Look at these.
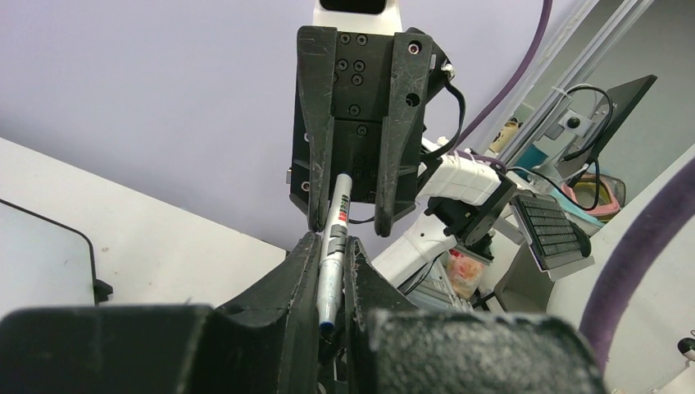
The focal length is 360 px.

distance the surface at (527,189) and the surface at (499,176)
28.5 cm
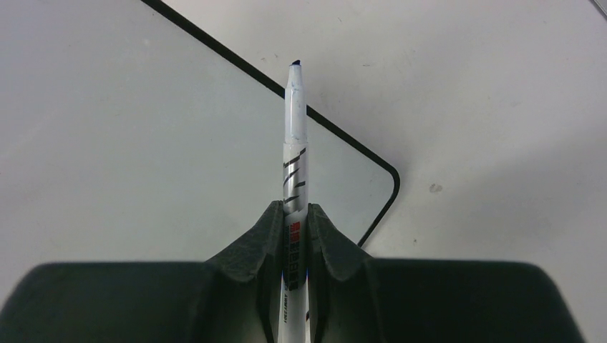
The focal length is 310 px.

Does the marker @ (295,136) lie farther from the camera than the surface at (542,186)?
No
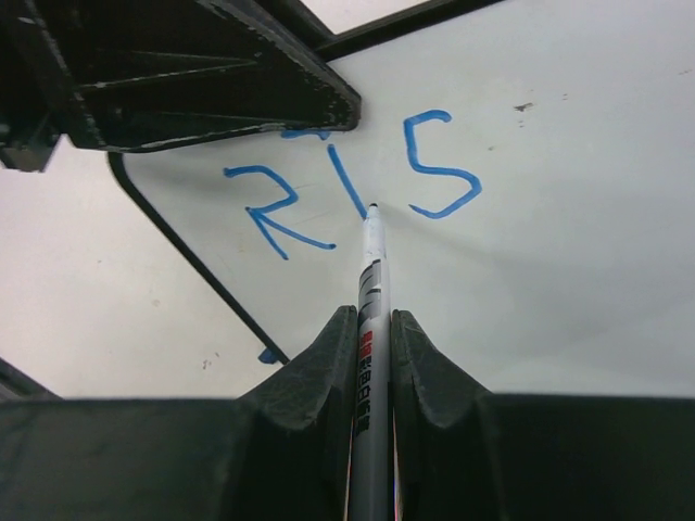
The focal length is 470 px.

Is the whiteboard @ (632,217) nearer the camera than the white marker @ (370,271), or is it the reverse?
The closer one is the white marker.
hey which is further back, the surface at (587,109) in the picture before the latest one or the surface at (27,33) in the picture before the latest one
I think the surface at (27,33) in the picture before the latest one.
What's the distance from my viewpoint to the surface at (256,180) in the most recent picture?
Maybe 18.2 cm.
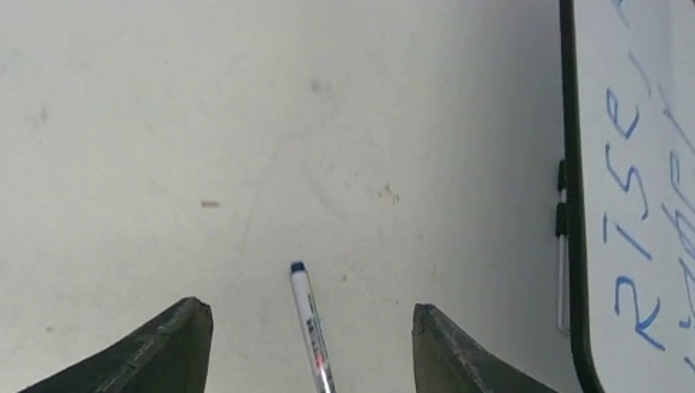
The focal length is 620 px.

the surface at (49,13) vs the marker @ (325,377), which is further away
The farther one is the surface at (49,13).
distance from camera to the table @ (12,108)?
Its depth is about 39.9 cm.
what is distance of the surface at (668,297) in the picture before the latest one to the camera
20.6 cm or so.
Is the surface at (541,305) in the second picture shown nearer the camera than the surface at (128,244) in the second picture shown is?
Yes
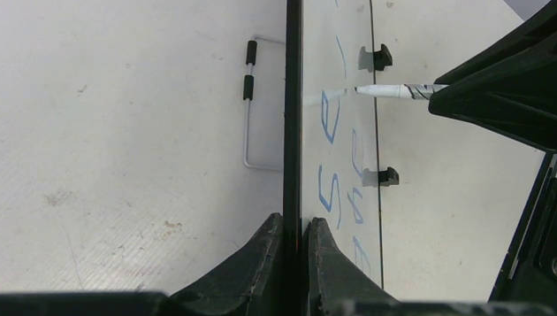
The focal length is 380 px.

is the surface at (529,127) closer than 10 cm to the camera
No
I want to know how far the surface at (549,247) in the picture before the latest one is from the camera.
I'd estimate 45.9 cm.
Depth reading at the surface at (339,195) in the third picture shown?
Its depth is about 18.3 cm.
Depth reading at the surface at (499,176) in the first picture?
It's roughly 49.9 cm from the lens.
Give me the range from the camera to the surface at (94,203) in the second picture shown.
It's about 43.5 cm away.
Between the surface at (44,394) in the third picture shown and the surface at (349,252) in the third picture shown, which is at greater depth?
The surface at (44,394) in the third picture shown, it's more distant.
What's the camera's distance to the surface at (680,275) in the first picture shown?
The surface at (680,275) in the first picture shown sits about 178.5 cm away.
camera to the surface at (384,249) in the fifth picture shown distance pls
Approximately 41.6 cm.
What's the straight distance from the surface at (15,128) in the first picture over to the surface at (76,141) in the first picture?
About 10.9 cm, straight-line.
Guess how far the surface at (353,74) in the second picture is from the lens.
The depth is 32.4 cm.
